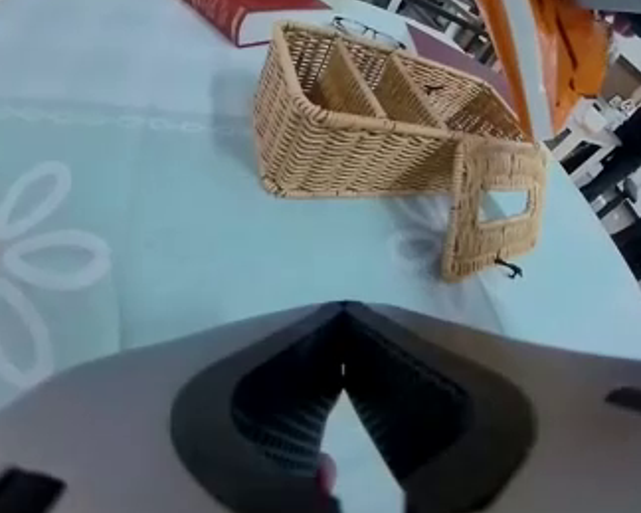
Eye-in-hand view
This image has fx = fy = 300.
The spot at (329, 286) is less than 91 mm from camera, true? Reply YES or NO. NO
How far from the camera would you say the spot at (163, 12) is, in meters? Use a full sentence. From the viewpoint of this photo, the spot at (163, 12) is 0.27 m away.
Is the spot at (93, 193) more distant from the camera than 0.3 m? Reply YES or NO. NO
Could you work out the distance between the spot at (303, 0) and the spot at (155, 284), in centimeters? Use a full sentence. Taking depth into account, the spot at (303, 0) and the spot at (155, 284) are 40 cm apart.
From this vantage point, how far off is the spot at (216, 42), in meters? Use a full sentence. From where the picture was taken, the spot at (216, 42) is about 0.28 m away.
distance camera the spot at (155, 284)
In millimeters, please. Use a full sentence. Relative to the camera, the spot at (155, 284) sits at a depth of 177 mm.
